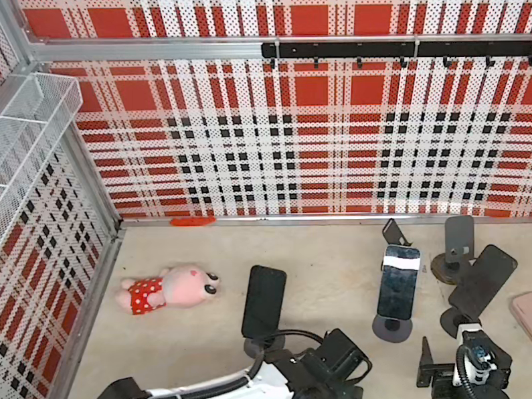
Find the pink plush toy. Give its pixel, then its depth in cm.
(181, 285), 100.1 cm
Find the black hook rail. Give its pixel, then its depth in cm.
(445, 49), 89.5 cm
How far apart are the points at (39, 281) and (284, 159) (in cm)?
57.9
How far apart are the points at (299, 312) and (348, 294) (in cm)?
11.9
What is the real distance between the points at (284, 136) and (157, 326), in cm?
50.2
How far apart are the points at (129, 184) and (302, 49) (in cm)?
55.4
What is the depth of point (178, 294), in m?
1.01
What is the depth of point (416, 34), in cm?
91.2
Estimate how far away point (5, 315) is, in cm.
86.4
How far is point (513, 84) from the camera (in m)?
1.00
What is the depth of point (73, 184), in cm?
110.1
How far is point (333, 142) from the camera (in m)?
1.12
